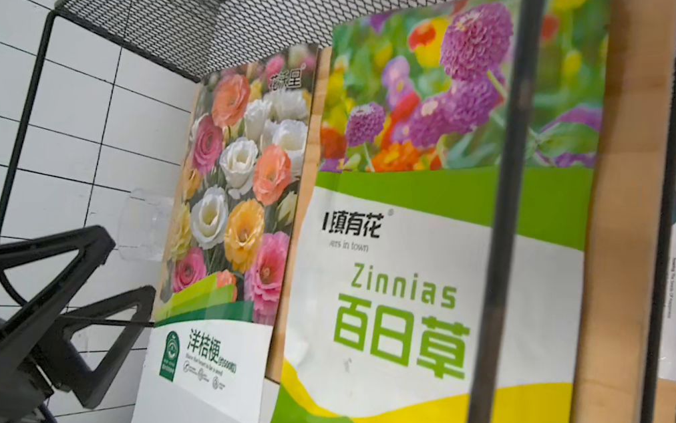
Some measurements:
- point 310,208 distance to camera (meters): 0.210
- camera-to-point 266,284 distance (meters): 0.225
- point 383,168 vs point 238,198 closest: point 383,168
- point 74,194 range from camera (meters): 0.697
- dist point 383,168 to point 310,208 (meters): 0.044
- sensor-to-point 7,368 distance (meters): 0.227
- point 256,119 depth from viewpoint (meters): 0.263
